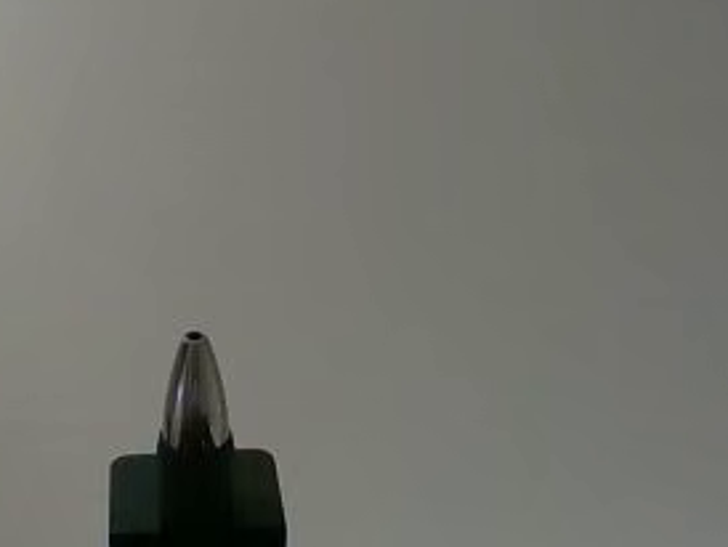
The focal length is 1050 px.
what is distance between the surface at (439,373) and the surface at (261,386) 105 millimeters
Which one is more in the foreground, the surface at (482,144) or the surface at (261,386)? The surface at (482,144)
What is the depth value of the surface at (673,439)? 430 millimeters
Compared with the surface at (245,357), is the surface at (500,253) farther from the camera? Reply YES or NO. NO
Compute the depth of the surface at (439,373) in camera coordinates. 472 millimeters
